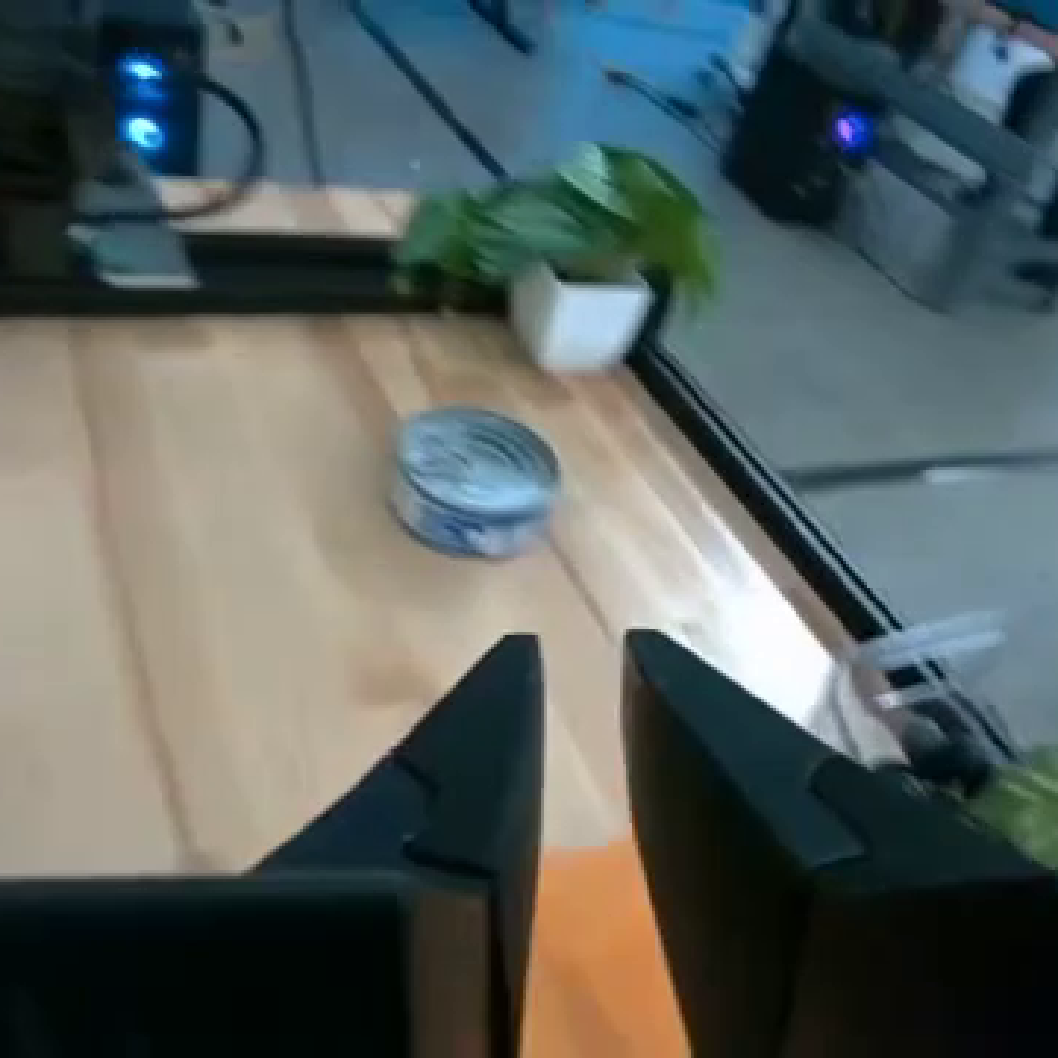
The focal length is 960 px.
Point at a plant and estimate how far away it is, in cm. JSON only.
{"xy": [603, 221], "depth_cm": 55.4}
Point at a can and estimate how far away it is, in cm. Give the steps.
Position in the image: (477, 468)
Edges: (397, 474), (558, 489)
Span in the image = sqrt((558 - 397)**2 + (489 - 474)**2) = 162 px
Physical span ~ 8.1 cm
Distance = focal length * physical span / span in the image = 960 * 8.1 / 162 = 48.0 cm
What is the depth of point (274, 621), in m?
0.418
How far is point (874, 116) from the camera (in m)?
3.250
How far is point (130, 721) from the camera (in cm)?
36.4
